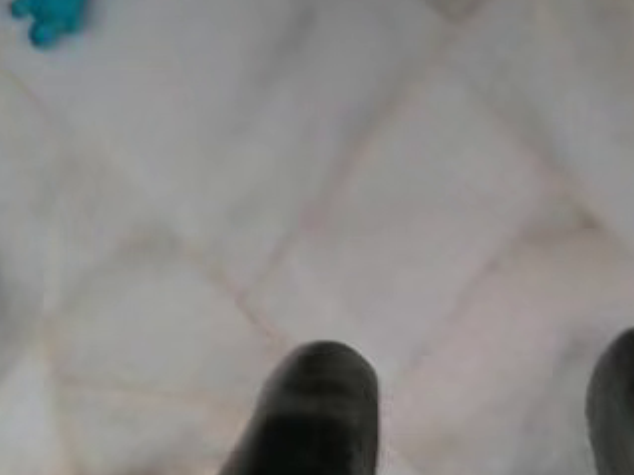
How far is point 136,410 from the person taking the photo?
0.678m

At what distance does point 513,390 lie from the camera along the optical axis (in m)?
0.607

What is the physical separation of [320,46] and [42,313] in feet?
1.044

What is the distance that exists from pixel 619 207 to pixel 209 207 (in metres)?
0.327

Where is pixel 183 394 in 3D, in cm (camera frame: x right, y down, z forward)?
(-10.7, 12.9, 67.0)

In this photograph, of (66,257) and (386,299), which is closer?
(386,299)

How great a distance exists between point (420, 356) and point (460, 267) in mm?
77

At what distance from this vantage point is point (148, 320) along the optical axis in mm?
685

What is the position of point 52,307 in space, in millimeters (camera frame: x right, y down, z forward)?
(-217, 60, 706)

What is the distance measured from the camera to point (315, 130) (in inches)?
26.44

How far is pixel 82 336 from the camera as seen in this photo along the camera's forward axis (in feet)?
2.285

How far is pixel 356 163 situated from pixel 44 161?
264 millimetres

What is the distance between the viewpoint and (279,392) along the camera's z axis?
0.084m

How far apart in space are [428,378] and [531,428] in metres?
0.089

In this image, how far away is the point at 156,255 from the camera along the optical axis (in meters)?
0.690

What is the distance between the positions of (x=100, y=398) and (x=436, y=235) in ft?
1.005

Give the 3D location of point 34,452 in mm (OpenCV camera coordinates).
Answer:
(-232, 180, 694)

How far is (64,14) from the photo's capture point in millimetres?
722

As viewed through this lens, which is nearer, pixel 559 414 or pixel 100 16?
pixel 559 414

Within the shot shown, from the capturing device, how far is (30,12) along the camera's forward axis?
73.3 centimetres

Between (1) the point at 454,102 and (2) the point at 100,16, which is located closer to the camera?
(1) the point at 454,102
